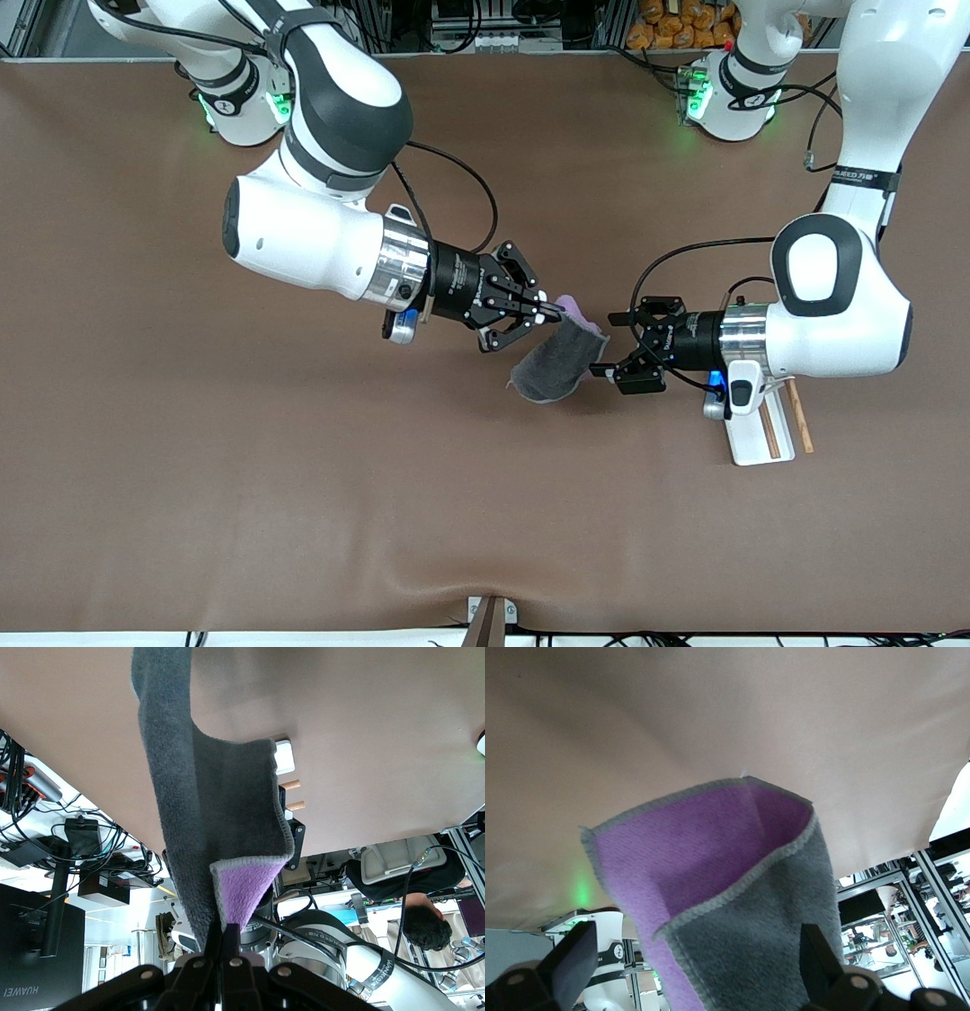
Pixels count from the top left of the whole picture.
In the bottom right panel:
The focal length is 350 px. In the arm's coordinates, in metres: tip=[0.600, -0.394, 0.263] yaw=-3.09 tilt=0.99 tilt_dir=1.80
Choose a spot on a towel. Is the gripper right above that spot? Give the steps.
Towel: pixel (726, 897)
Spot straight below the gripper: (696, 932)
Gap right in the image ≈ 0.018 m
Gap up in the image ≈ 0.001 m
Image right, in the arm's axes = (cos(yaw), sin(yaw)) = (cos(-3.09), sin(-3.09)) = (-0.999, -0.052)
Image up, in the arm's axes = (-sin(yaw), cos(yaw)) = (0.052, -0.999)
Move = gap right * image right + gap up * image up = 0.018 * (-0.999, -0.052) + 0.001 * (0.052, -0.999) = (-0.018, -0.002) m
New position = tip + move = (0.600, -0.394) + (-0.018, -0.002) = (0.582, -0.396) m
Distance to move = sqrt((-0.018)^2 + (-0.002)^2) = 0.018 m
Lined up (within 0.02 m)? 0.018 < 0.02, so yes
